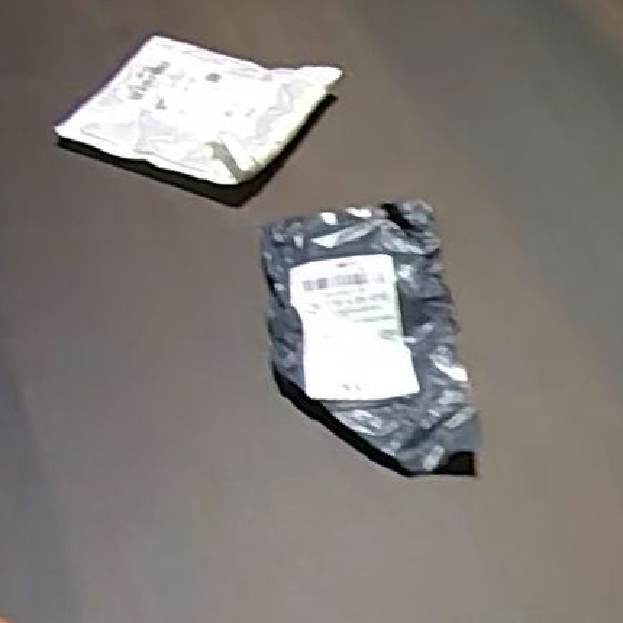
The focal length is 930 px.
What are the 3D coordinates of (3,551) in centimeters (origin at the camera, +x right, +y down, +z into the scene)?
(-20.9, 16.3, 63.9)

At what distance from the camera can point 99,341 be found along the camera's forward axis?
0.728m

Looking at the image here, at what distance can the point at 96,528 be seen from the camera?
65.2 centimetres

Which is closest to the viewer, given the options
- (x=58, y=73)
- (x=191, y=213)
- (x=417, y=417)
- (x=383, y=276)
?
(x=417, y=417)

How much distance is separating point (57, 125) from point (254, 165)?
0.554 ft

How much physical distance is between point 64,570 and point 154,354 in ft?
0.563

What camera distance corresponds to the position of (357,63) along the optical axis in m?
1.212

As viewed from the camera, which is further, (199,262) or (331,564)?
(199,262)

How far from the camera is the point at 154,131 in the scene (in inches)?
31.47

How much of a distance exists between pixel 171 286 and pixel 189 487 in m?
0.167

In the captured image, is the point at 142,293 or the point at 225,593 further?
the point at 142,293

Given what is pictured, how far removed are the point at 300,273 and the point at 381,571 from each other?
0.223 metres

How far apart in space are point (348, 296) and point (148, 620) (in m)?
0.263

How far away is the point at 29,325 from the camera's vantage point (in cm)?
72.4

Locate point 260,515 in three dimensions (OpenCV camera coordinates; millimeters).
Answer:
(-35, 139, 634)

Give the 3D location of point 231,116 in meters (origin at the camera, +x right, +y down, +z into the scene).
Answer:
(-0.069, -0.167, 0.814)

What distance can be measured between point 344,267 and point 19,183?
0.966ft

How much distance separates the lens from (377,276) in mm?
677

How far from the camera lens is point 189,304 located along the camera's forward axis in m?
0.727

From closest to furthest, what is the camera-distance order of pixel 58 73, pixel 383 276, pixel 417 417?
pixel 417 417, pixel 383 276, pixel 58 73

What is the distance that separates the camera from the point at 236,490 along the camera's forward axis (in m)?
0.645

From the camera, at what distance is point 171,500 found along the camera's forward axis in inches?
25.71

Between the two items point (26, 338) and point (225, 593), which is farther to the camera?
point (26, 338)
